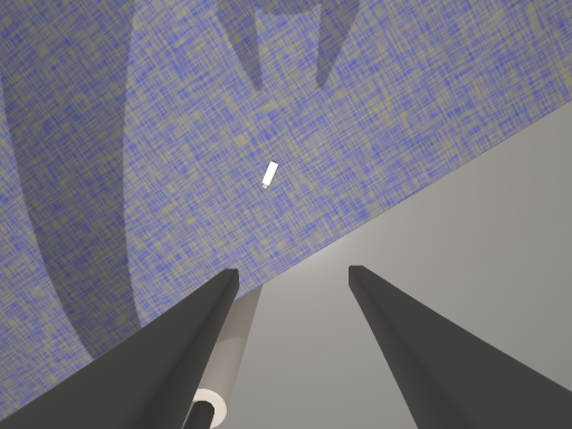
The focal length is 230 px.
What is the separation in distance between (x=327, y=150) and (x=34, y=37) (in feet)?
1.670

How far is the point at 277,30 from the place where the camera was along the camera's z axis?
0.367 meters

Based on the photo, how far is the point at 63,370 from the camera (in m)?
0.471

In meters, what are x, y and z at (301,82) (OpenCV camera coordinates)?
(0.024, -0.213, 0.377)

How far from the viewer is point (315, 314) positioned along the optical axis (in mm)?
1396

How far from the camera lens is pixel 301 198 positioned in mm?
405

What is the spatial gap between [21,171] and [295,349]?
1457 mm

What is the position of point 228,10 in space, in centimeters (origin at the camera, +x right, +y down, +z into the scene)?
(-8.9, -31.7, 36.4)

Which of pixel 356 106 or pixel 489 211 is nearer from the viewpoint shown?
pixel 356 106

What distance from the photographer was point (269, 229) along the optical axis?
1.361 ft

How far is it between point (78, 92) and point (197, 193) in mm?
253

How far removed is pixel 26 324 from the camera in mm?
458

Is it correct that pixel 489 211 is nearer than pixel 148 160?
No

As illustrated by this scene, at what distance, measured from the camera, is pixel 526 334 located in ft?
4.512

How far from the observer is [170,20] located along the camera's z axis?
369 mm

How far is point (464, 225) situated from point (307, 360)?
120.1 cm

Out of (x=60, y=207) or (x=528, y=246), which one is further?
(x=528, y=246)
